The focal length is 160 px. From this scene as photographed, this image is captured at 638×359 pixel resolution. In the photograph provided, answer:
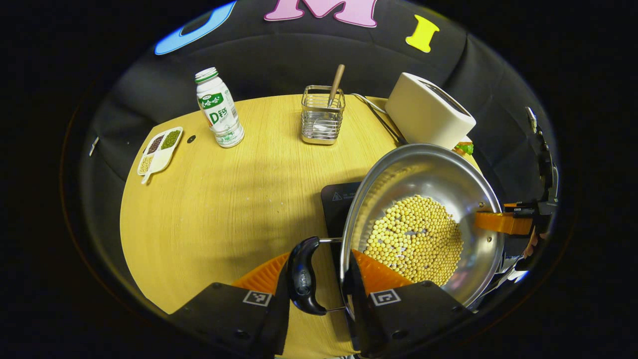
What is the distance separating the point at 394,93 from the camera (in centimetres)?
32.7

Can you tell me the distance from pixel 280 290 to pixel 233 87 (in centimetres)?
57.8

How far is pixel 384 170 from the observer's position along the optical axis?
0.161 m

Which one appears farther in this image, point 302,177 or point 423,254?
point 302,177

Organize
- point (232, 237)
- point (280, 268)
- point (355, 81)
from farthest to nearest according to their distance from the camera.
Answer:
point (355, 81), point (232, 237), point (280, 268)

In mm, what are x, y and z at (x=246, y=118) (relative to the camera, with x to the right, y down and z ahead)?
(-185, -185, 352)

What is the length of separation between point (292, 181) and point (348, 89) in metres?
0.426

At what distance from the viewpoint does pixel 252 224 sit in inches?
8.73

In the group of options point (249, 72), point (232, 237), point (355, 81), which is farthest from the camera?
point (355, 81)

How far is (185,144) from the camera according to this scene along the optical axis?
298 millimetres

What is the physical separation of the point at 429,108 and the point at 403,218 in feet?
0.809

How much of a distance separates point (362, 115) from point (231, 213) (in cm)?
40.2

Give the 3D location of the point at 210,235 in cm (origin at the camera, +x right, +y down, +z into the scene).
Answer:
(-17.5, 9.7, 20.3)

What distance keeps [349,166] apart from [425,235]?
188 millimetres

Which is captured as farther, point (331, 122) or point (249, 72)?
point (249, 72)

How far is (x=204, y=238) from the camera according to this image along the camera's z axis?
0.652ft

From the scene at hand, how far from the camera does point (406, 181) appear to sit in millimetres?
200

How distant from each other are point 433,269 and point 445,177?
0.522 feet

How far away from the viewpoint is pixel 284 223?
0.226 m

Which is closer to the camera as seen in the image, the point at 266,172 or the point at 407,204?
the point at 407,204

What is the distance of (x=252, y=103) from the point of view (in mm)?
393

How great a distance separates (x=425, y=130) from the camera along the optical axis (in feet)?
0.840

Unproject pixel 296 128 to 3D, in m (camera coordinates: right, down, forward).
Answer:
(-0.048, -0.138, 0.339)
